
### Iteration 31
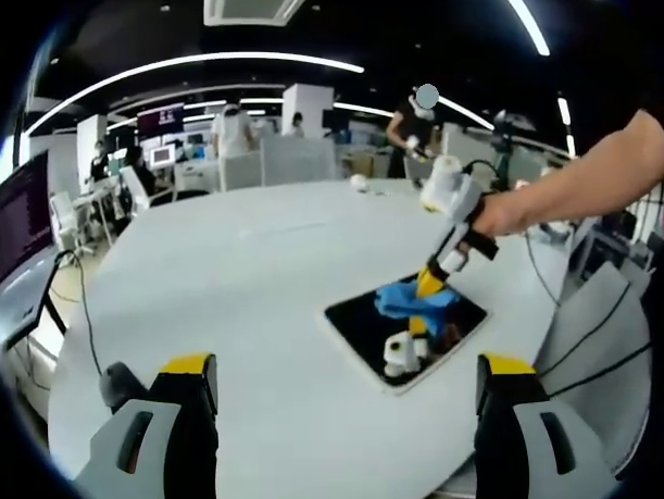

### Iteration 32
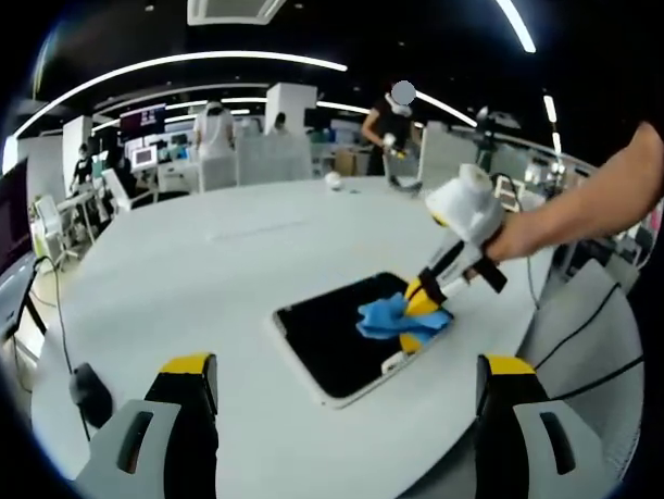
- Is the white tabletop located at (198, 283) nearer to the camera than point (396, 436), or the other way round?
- Comparing point (396, 436) with the white tabletop located at (198, 283), the nearer to the camera is point (396, 436).
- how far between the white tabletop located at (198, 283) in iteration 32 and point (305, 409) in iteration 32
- The straight-line distance between the white tabletop located at (198, 283) in iteration 32 and point (305, 409) in iteration 32 is 11.3 inches.
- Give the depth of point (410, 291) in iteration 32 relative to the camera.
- The range from the camera to point (410, 291) in iteration 32 is 12.0 inches.
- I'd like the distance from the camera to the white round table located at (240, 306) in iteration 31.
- From where the picture was taken, the white round table located at (240, 306) in iteration 31 is about 12.9 inches away.
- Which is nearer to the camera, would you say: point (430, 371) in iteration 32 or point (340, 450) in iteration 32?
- Between point (430, 371) in iteration 32 and point (340, 450) in iteration 32, the one more in the foreground is point (340, 450) in iteration 32.
